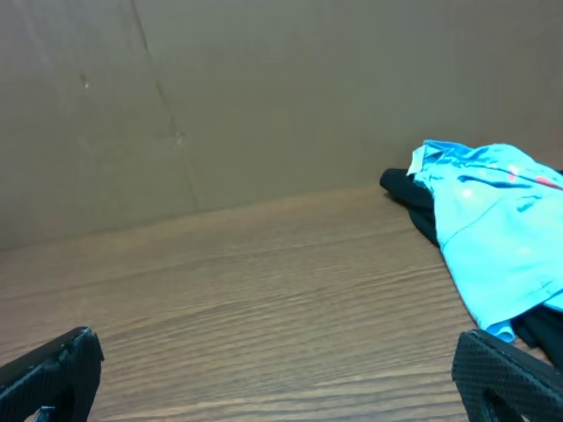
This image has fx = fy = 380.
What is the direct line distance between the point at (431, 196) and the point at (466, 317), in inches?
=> approximately 7.6 inches
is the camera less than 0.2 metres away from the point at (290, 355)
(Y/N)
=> N
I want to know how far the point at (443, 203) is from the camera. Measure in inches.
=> approximately 18.2 inches
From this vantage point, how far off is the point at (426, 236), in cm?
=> approximately 45.9 centimetres
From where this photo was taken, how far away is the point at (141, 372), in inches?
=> approximately 13.5 inches
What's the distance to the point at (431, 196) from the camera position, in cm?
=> approximately 48.9 centimetres
